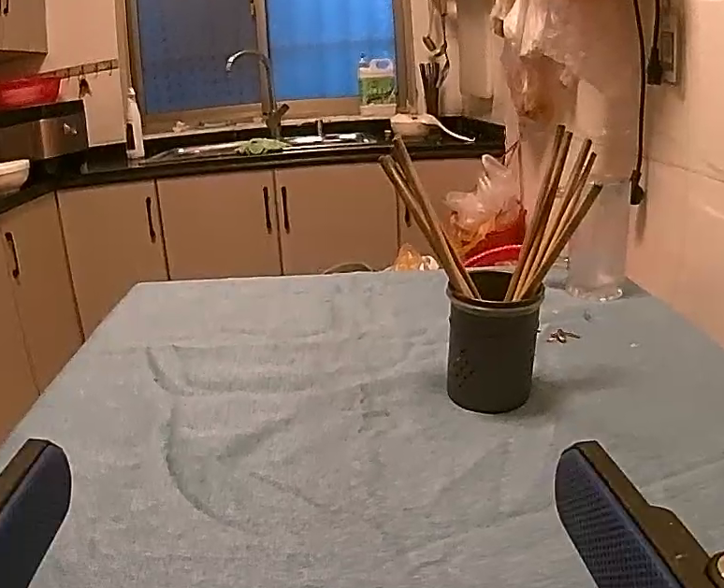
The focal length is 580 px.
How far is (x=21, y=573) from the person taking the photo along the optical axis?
0.255ft

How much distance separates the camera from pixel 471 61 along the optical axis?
181.0cm

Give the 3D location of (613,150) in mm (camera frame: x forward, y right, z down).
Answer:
(997, 482, -267)

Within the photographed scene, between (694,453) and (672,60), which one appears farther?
(672,60)

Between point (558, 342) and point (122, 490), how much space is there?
1.449ft

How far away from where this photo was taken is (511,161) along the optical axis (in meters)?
1.574

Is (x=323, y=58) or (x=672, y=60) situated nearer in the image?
(x=672, y=60)

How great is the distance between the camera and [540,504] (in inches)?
13.93

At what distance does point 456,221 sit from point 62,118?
1.250m

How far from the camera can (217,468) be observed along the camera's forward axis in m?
0.396

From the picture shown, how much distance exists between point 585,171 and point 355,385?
27.3 cm

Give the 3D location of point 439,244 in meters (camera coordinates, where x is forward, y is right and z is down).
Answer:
(0.459, 0.062, -0.040)

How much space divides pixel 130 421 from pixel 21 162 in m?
1.357

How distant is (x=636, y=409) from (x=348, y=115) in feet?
6.354

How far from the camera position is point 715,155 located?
2.235 feet

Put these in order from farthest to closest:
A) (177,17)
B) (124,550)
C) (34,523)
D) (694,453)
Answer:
(177,17) > (694,453) > (124,550) > (34,523)

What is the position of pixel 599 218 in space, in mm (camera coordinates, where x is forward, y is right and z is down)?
(663, 294, -91)

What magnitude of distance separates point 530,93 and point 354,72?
3.659 ft

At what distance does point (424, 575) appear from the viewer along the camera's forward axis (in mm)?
300

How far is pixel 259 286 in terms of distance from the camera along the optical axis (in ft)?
2.504

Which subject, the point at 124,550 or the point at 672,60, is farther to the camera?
the point at 672,60

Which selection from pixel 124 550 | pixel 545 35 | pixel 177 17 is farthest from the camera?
pixel 177 17

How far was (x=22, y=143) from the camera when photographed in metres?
1.531
